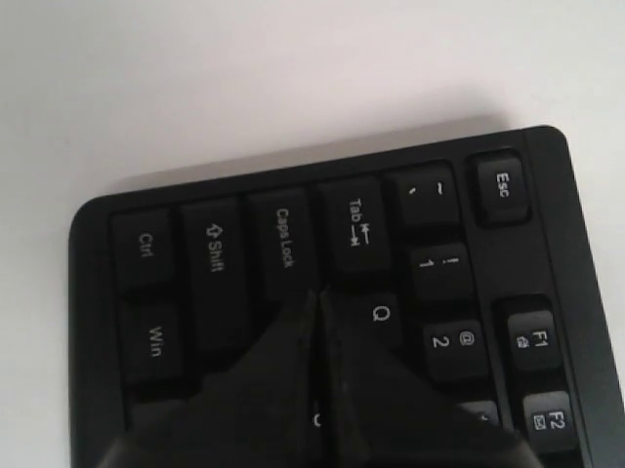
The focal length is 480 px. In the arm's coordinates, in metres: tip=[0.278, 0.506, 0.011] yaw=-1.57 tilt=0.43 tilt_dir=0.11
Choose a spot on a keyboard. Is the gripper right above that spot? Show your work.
Keyboard: at (447, 243)
Where the gripper would land: (319, 335)
Error right in the image ≈ 0.033 m
Error up in the image ≈ 0.027 m
Image right, in the arm's axes = (cos(yaw), sin(yaw)) = (cos(-1.57), sin(-1.57)) = (0.001, -1.000)
Image up, in the arm's axes = (-sin(yaw), cos(yaw)) = (1.000, 0.001)
Move = error right · image right + error up · image up = 0.033 · (0.001, -1.000) + 0.027 · (1.000, 0.001) = (0.027, -0.033) m
New position = tip + move = (0.278, 0.506) + (0.027, -0.033) = (0.305, 0.473) m
Length of the move = √(0.027² + (-0.033)²) = 0.043 m
Lined up (within 0.02 m)? 0.043 ≥ 0.02, so no
